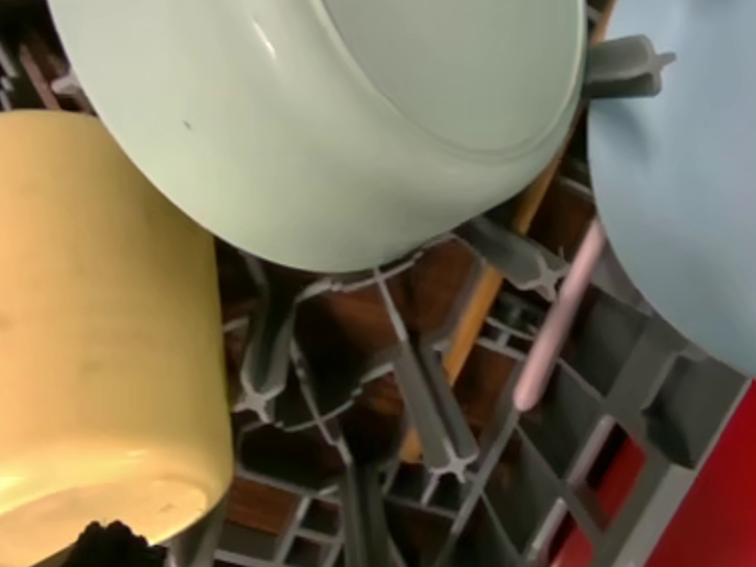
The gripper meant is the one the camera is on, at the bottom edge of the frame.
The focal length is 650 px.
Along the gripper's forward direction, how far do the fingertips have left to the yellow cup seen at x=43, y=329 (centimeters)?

About 3.7 cm.

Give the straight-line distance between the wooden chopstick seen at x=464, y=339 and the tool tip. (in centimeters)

About 13.4 cm.

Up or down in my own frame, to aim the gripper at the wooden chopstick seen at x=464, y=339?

Down.

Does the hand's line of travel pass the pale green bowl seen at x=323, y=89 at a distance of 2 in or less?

No.

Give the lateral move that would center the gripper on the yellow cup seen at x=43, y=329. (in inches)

Left 3.0 in.

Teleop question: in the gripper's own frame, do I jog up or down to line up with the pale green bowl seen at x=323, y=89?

Up.

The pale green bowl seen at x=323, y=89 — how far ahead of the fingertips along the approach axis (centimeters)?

About 4.1 cm.

